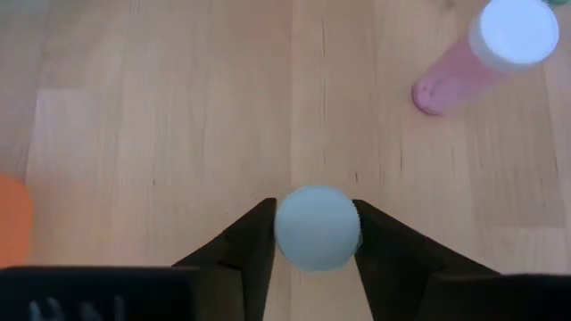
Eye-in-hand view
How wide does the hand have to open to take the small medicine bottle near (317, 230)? Approximately 2.5 cm
